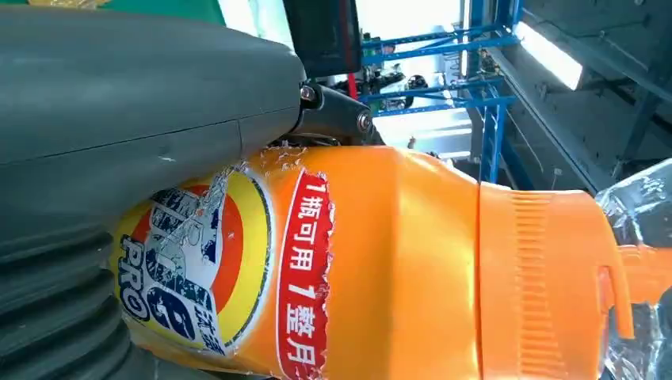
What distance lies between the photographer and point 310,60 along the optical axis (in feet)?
5.653
